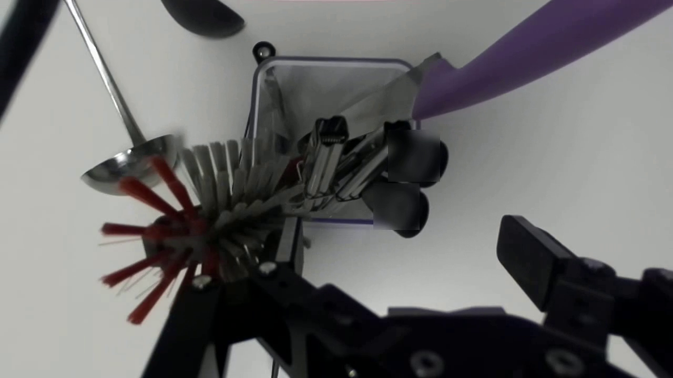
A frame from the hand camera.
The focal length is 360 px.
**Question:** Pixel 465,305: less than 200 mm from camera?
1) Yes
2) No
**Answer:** 2

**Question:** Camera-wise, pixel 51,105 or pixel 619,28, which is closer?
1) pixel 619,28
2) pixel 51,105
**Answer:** 1

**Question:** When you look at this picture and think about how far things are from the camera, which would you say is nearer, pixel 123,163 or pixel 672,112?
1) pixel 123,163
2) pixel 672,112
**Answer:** 1

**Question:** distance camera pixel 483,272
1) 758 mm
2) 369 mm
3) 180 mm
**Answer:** 2

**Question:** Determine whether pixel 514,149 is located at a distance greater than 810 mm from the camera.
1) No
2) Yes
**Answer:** 1

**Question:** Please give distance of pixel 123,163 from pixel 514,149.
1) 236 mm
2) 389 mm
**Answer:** 2

